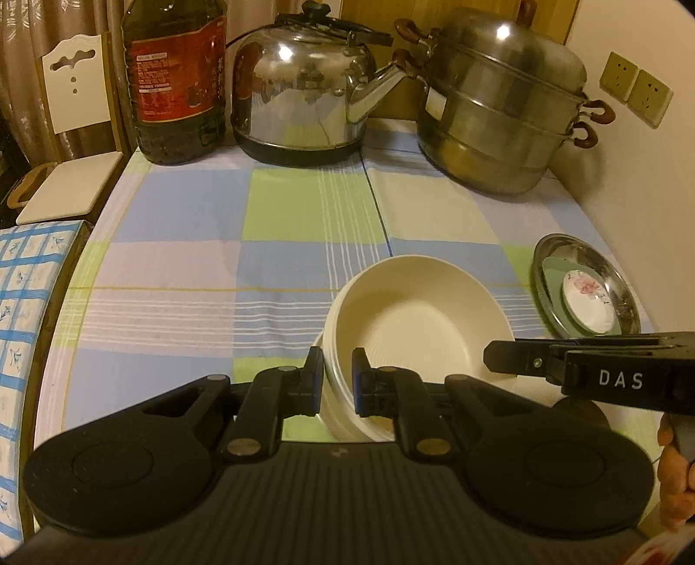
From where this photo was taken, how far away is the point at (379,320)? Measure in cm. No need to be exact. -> 20
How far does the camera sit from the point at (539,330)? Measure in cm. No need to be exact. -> 33
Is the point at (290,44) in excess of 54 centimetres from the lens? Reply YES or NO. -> NO.
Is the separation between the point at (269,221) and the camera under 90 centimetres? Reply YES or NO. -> YES.
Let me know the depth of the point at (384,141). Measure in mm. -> 550
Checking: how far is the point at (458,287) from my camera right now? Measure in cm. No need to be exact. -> 20
